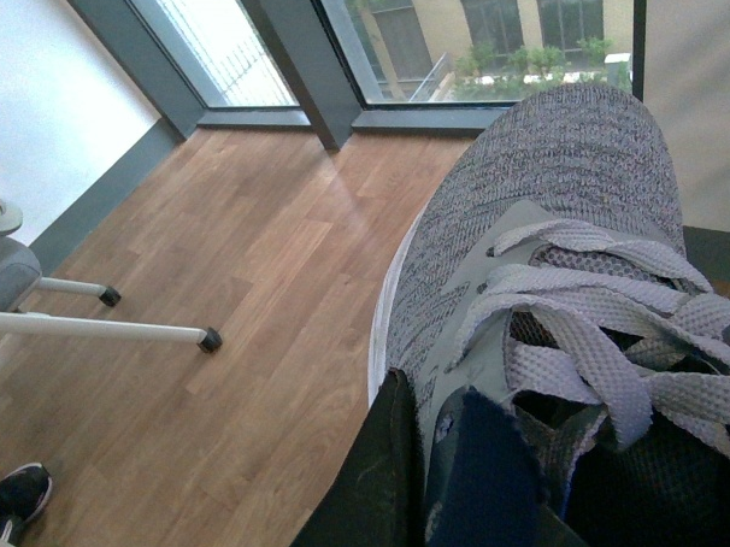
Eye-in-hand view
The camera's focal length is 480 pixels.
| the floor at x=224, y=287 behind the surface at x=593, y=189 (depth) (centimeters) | 104.6 |
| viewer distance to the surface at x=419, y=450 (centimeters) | 7.3 |
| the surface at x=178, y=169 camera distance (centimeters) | 174.8 |
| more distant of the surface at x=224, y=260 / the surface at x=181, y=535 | surface at x=224, y=260 |
